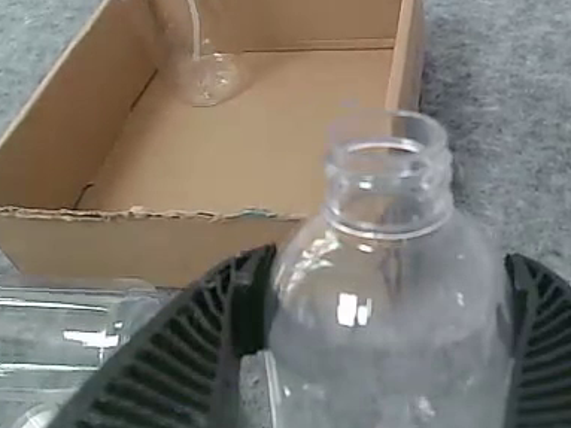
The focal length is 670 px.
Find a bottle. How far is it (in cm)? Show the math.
Pixel: (391, 301)
Endpoints: (267, 300), (509, 300)
Apparent span = 509 - 267 = 242 px
Actual span ≈ 4.2 cm
Distance from the camera = focal length * actual span / apparent span = 670 * 4.2 / 242 = 11.6 cm
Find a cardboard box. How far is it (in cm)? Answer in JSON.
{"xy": [112, 179], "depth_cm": 31.3}
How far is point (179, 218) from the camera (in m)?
0.225
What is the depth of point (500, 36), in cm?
35.0
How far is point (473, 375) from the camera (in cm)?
11.0
